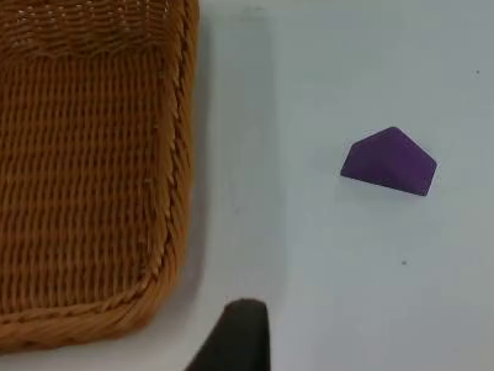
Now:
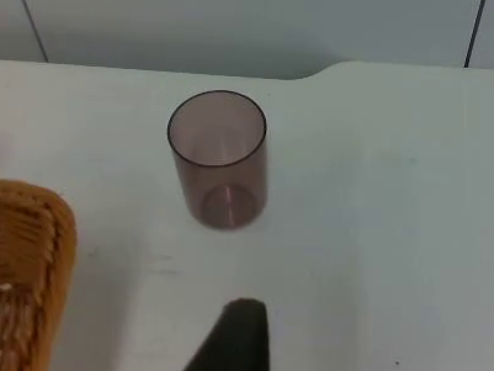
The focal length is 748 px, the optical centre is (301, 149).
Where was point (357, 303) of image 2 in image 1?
[438, 33]
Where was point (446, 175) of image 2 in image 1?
out of view
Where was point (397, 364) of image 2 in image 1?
[477, 73]
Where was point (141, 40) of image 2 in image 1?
out of view
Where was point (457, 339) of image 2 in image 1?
out of view
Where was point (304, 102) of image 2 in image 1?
out of view
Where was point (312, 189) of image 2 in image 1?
out of view
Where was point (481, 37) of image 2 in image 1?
out of view
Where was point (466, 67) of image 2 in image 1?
out of view
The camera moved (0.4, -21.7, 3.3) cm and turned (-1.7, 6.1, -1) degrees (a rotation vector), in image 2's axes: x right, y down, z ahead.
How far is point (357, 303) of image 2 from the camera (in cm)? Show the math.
Same point in image 1: (438, 33)
Lens distortion: small
Without the rotation = (438, 33) rotated by (1.7, -6.1, 1) degrees = (360, 14)
Parallax in y = 14 − 303 = -289 px
Pixels from centre = 14 − 149 = -135 px
Depth = (focal length × move down − pixels from centre × move ahead) ÷ parallax = (748 × (-21.7) − (-135) × 3.3) ÷ (-289) = (-16231.6 − (-445.5)) ÷ (-289) = -15786.1 ÷ (-289) = 54.6 cm
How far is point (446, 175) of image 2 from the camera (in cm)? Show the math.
Same point in image 1: out of view, so can't triangulate
Estimated depth ≈ 62.3 cm
